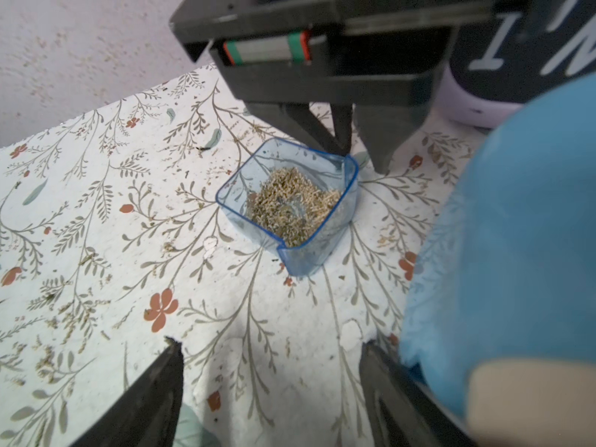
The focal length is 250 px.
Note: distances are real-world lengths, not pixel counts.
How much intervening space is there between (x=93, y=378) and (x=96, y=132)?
0.205 metres

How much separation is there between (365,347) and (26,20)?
1.304 ft

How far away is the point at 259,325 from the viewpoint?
4.52 inches

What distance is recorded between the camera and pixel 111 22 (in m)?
0.249

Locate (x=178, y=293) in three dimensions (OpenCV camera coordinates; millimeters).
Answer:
(-64, 34, 126)

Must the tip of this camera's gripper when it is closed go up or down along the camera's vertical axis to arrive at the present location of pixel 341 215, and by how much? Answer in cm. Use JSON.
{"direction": "up", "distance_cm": 5.3}

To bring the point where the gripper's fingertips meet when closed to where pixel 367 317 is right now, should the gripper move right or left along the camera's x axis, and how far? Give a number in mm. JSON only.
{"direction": "right", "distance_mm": 39}

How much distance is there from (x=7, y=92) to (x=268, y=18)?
38.0 cm

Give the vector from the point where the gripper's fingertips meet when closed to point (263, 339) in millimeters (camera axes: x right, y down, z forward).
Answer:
(-6, -1, 16)

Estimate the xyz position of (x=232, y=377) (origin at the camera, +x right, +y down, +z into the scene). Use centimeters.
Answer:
(-2.8, 6.1, 10.5)

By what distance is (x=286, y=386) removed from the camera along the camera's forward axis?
102 millimetres

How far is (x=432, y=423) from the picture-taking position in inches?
2.52

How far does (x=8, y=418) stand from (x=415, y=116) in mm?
207

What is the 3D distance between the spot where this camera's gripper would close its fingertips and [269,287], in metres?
0.035

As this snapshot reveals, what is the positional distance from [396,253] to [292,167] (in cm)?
7.9

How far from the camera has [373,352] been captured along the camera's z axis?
88mm

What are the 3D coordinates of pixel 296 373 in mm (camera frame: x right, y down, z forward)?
(-1, 57, 104)

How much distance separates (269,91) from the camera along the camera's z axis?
3.67 inches

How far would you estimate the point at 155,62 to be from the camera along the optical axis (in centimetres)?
29.2

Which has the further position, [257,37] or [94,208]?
[94,208]

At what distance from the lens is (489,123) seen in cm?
14.6

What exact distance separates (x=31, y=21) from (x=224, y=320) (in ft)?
1.141

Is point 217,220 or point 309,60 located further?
point 217,220

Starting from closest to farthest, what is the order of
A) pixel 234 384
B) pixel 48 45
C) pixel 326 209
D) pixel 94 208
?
pixel 234 384 < pixel 326 209 < pixel 94 208 < pixel 48 45

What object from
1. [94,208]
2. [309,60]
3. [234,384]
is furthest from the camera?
[94,208]

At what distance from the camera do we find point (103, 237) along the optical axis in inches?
5.91
